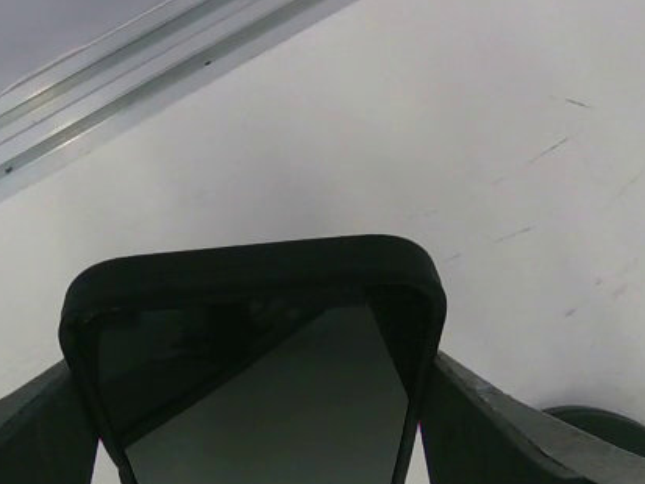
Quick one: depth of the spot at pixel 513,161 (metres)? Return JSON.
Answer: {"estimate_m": 0.319}
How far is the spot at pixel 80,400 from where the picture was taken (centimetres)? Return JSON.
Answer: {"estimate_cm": 11.8}
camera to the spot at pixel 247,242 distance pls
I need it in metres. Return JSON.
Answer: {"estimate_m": 0.298}
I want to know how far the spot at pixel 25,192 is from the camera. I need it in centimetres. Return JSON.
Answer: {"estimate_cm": 30.1}
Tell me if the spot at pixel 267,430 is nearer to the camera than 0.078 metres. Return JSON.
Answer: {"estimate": false}
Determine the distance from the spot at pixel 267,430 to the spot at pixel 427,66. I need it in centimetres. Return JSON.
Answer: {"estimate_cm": 23.7}
